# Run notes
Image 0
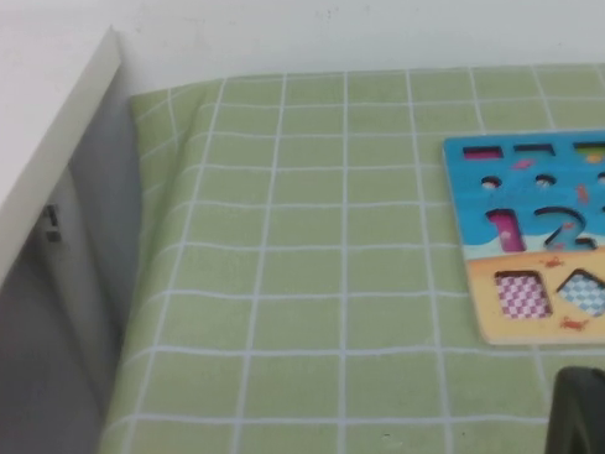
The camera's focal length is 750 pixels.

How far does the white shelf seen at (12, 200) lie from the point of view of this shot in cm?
43.1
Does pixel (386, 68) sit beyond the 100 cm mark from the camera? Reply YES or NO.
NO
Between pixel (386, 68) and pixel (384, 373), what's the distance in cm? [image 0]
31.5
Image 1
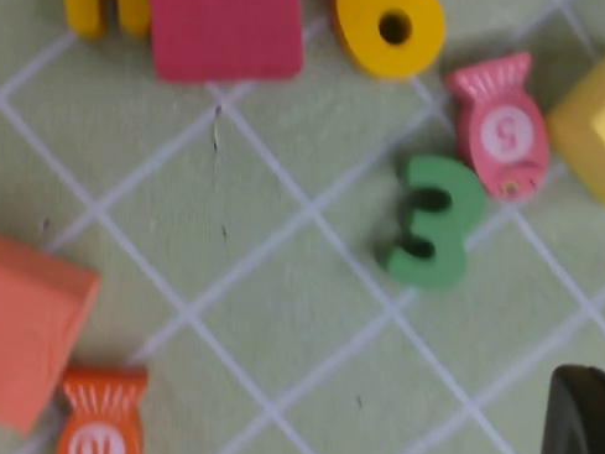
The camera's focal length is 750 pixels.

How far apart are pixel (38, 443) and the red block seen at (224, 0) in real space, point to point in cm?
13.2
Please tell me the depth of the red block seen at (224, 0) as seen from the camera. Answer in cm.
18.0
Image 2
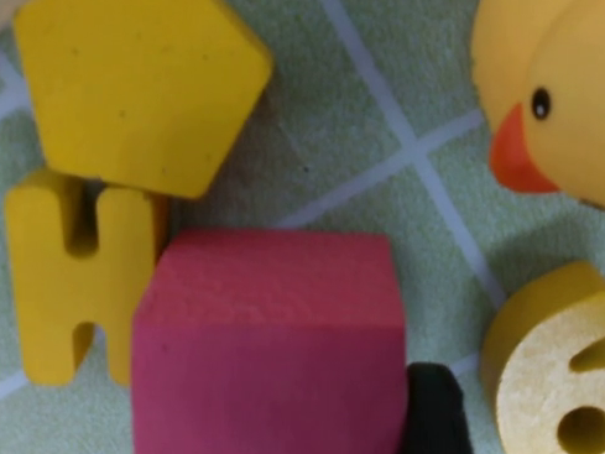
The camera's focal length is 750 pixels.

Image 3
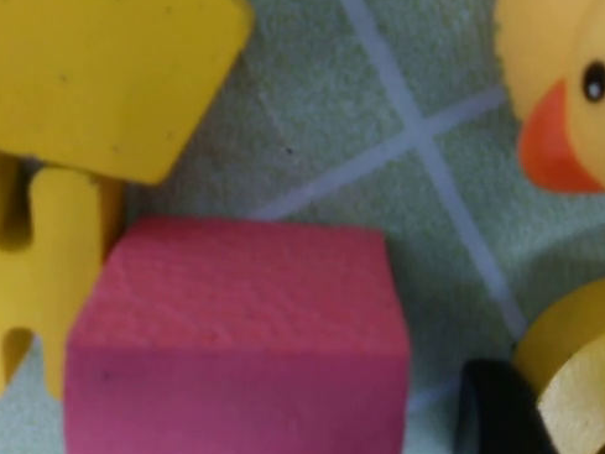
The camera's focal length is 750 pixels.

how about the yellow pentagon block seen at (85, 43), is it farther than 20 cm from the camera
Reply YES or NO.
NO
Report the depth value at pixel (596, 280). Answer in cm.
10.7
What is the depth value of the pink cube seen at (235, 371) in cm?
7.1
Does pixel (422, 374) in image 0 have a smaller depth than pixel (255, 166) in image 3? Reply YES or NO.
NO
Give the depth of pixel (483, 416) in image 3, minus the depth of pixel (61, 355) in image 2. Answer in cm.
-2.3
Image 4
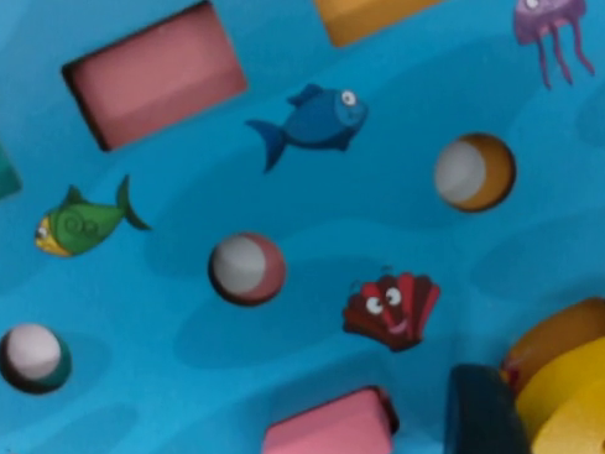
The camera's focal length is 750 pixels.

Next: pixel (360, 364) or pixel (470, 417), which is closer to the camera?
pixel (470, 417)
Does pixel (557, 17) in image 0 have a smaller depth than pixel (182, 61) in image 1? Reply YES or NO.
NO
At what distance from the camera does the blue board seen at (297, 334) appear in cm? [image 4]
12.3
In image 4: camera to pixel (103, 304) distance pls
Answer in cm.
12.3
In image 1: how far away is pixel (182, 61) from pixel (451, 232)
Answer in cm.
8.8
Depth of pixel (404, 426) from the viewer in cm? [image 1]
22.7
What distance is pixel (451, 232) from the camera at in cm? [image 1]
21.1
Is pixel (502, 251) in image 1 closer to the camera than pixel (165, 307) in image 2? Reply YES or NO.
NO
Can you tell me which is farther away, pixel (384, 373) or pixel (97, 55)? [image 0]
pixel (97, 55)
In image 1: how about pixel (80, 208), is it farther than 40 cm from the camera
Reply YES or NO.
NO
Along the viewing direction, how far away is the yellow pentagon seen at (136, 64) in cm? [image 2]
10.2
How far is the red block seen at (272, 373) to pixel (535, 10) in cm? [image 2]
5.3
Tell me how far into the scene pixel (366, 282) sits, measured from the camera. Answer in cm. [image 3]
8.5
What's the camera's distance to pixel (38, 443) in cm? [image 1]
21.4
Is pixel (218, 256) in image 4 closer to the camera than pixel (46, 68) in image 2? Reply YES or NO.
NO
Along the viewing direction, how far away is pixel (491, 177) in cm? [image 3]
10.1
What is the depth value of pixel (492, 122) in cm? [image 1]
21.0
